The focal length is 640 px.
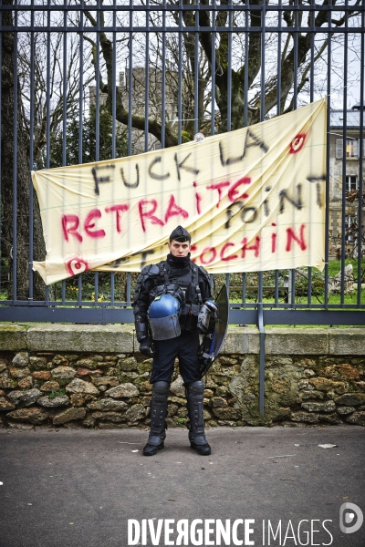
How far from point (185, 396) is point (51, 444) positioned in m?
1.28

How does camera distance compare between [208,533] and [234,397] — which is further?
[234,397]

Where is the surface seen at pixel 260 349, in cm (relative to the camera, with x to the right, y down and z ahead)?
(73, 72, 596)

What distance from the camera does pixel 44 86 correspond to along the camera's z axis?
15609mm

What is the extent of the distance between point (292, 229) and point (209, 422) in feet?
6.64

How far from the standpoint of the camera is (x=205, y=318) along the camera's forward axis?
5.20m

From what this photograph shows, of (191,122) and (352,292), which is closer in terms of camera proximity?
(352,292)

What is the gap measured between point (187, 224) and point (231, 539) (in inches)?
125

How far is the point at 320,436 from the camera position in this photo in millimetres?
5770

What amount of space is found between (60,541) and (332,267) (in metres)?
5.40

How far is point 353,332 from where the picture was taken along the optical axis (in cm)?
601

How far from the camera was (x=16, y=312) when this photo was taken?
6.21m

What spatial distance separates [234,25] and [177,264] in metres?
8.67

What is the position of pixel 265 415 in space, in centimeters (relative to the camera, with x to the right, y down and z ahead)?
(80, 135, 606)

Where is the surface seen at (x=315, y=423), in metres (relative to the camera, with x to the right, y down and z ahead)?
(1.27, 1.44, 6.08)

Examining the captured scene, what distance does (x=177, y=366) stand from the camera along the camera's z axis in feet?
20.2

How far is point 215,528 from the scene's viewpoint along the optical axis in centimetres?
374

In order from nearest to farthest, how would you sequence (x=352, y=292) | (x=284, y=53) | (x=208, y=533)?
(x=208, y=533) < (x=352, y=292) < (x=284, y=53)

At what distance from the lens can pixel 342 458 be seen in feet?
16.7

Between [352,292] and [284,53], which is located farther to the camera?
[284,53]

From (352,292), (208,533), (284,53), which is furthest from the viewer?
(284,53)

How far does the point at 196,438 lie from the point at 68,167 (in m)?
2.83

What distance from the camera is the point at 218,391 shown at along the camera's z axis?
239 inches
